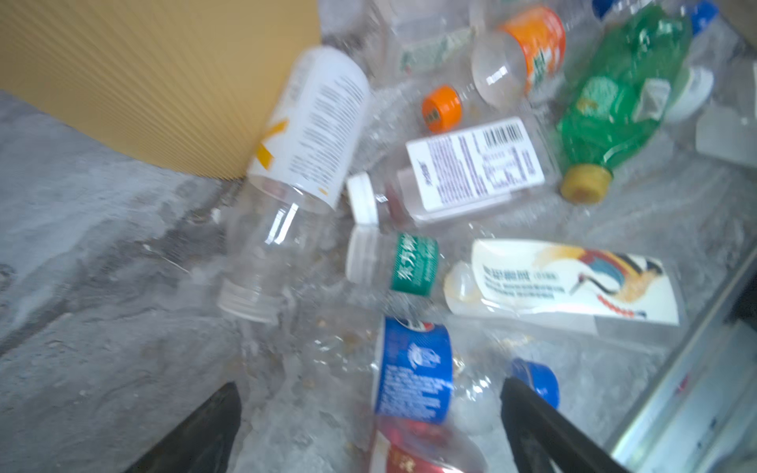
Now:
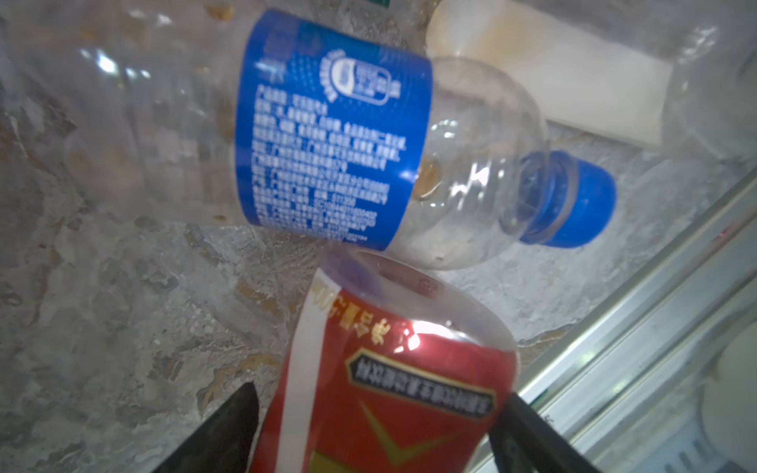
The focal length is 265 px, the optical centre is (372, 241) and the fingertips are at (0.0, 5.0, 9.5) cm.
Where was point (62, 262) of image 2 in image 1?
[252, 430]
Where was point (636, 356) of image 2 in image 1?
out of view
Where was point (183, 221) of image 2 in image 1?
[318, 401]
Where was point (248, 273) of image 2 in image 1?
[352, 434]
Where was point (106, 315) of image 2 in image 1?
[270, 465]
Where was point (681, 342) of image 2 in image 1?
out of view
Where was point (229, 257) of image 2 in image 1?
[342, 423]
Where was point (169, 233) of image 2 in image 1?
[310, 409]
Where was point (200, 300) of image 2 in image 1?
[324, 454]
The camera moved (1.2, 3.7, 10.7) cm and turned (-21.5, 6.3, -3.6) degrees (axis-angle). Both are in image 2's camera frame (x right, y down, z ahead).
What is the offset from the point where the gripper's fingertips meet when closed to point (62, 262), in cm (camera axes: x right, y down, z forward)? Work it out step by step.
In image 1: (252, 430)
Lens distortion: small
With the camera's turn undone = (252, 430) rotated by (21.5, -6.3, 3.6) degrees = (230, 306)
Parallax in x = 230 - 62 = 168 px
Pixels from centre = 230 - 372 = -142 px
Depth = (focal length · move right - pixels from centre · move ahead) / parallax = (265 · 1.2 - (-142) · 10.7) / 168 = (318 - (-1519.4)) / 168 = 1837.4 / 168 = 10.9 cm
Right of the camera = (x - centre x) · depth / focal length = (62 - 372) · 10.9 / 265 = -12.8 cm
Down from the camera = (y - centre y) · depth / focal length = (262 - 241) · 10.9 / 265 = 0.9 cm
From the fingertips = (right, down, depth) - fingertips = (-12.8, 0.9, 10.9) - (0.0, 5.0, 9.5) = (-12.8, -4.1, 1.4) cm
Between the fingers? no
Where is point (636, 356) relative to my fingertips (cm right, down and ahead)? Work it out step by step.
In image 1: out of view, so can't triangulate
Depth by eye ≈ 14.8 cm
Right of the camera ≈ 14.8 cm
Down from the camera ≈ 6.0 cm
From the fingertips = (right, down, depth) - fingertips = (14.8, 6.0, 14.8) - (0.0, 5.0, 9.5) = (14.8, 1.0, 5.3) cm
Between the fingers? no
